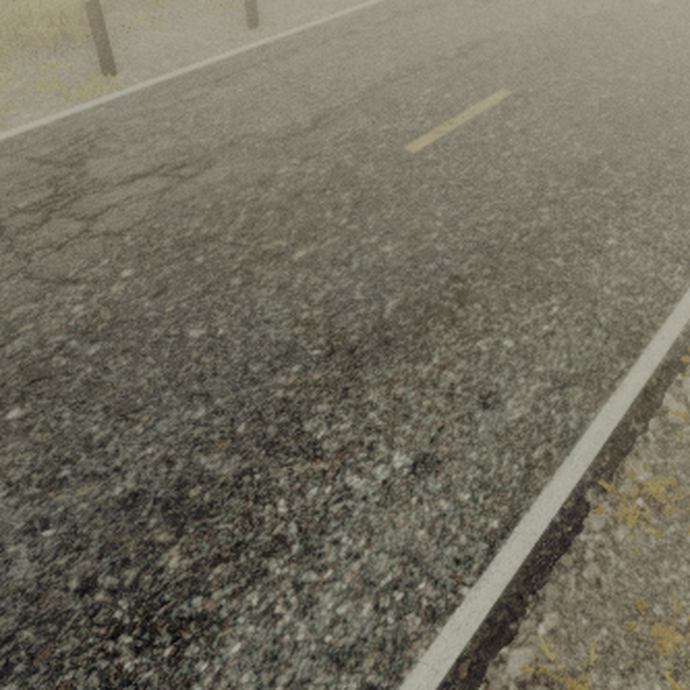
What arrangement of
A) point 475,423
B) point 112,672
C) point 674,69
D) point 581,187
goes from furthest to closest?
point 674,69 → point 581,187 → point 475,423 → point 112,672

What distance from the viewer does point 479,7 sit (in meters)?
11.0

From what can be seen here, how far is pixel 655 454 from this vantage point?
5274 millimetres

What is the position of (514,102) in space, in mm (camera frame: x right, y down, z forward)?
(2345, -3345, 8613)

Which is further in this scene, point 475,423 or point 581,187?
point 581,187

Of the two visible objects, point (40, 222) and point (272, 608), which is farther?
point (40, 222)

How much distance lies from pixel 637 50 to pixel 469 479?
8.48m

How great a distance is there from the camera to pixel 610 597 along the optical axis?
15.0 ft

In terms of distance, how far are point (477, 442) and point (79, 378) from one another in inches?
124

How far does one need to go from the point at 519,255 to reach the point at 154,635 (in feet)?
14.7

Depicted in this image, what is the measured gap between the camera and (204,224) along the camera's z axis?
6.81 metres

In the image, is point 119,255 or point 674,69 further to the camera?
point 674,69

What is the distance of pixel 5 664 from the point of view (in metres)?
4.24

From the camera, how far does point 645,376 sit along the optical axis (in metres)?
5.64

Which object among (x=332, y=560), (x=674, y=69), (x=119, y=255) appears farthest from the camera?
(x=674, y=69)

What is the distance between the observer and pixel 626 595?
181 inches

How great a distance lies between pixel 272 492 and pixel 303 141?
4.56 metres

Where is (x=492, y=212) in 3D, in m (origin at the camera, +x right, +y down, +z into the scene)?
(1.62, -1.46, 7.00)

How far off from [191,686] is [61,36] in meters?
9.61

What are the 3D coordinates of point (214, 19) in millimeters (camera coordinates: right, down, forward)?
(-2118, -5393, 10813)

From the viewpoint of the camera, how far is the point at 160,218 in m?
6.88

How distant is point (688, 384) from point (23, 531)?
532cm

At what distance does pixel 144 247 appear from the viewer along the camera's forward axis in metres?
6.58
